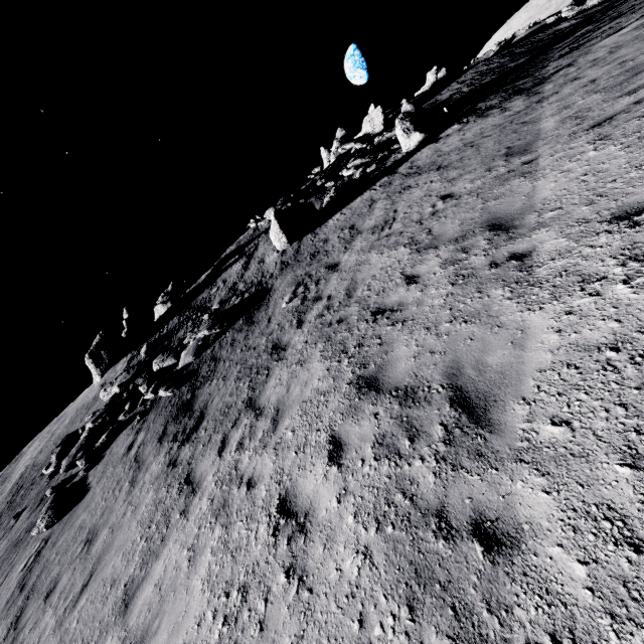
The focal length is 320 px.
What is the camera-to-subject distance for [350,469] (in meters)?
4.09

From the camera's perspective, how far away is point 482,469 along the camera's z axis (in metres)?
2.98

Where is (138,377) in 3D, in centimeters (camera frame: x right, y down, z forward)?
(-945, 287, 1656)

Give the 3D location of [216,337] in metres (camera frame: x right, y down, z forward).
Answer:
(-4.64, 0.69, 14.21)

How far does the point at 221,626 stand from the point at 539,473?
3.95 meters

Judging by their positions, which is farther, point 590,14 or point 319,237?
point 590,14

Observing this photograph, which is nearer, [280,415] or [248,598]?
[248,598]

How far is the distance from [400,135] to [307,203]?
724 centimetres

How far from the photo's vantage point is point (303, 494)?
4.39 meters

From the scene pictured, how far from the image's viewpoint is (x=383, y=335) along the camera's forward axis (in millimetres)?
6070

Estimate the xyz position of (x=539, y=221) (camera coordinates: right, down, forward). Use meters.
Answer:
(3.65, -1.68, 5.39)

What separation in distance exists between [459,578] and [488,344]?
2.57 meters

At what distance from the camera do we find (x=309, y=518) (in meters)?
4.00

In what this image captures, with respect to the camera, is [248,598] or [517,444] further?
[248,598]

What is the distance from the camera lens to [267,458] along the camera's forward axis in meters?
5.78

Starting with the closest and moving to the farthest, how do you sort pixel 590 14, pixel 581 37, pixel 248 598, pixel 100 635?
pixel 248 598
pixel 100 635
pixel 581 37
pixel 590 14

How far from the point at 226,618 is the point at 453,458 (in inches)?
130

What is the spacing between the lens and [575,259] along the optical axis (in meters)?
4.09

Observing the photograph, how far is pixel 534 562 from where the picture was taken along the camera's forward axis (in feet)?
7.34

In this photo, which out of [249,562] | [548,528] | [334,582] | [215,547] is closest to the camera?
[548,528]

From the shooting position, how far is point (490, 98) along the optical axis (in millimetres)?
16719

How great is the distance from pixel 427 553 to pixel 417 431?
4.25 feet

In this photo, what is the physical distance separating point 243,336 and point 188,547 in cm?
799
